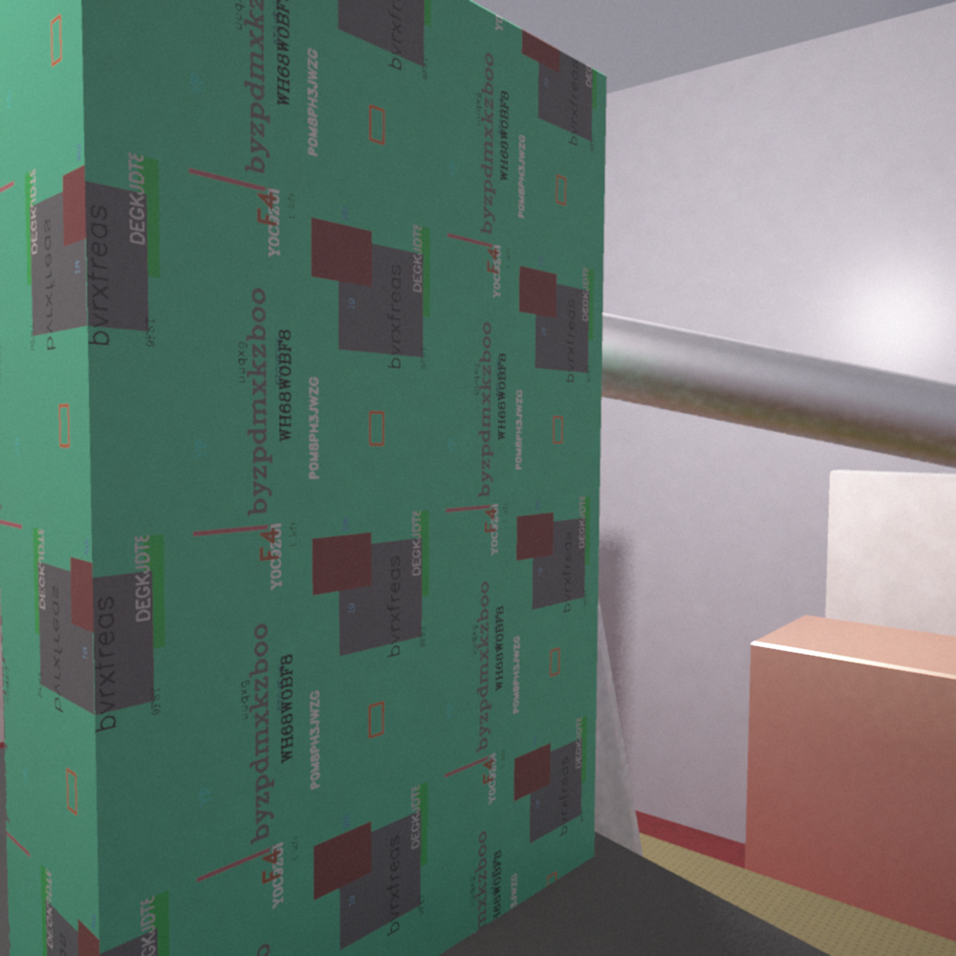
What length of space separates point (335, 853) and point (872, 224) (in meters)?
2.607

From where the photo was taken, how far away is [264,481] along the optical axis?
0.207 metres

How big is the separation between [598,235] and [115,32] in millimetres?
178

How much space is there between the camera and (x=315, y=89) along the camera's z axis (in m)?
0.213

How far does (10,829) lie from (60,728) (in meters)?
0.051

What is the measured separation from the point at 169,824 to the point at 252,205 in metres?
0.147

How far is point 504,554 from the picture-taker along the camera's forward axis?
10.83 inches

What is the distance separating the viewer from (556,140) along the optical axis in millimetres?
286

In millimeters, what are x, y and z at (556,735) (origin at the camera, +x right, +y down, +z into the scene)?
(28, 93, 301)

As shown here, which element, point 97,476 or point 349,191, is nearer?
point 97,476

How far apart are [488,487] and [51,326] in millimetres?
133

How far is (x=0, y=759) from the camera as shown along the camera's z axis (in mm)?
413

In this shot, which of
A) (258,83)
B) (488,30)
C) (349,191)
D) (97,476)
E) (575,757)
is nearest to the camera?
(97,476)

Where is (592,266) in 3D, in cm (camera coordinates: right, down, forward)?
(4.2, -7.7, 30.4)

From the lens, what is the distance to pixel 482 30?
256mm

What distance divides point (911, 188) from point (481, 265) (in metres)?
2.518

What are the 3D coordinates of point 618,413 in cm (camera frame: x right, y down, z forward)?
(49.0, -22.6, 291.6)

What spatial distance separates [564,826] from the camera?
12.09 inches

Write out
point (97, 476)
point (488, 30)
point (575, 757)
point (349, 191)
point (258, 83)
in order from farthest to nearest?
point (575, 757) → point (488, 30) → point (349, 191) → point (258, 83) → point (97, 476)

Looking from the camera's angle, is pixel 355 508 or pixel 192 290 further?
pixel 355 508

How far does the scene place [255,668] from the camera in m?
0.208

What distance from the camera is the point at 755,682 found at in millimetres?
1345

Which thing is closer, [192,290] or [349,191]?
[192,290]
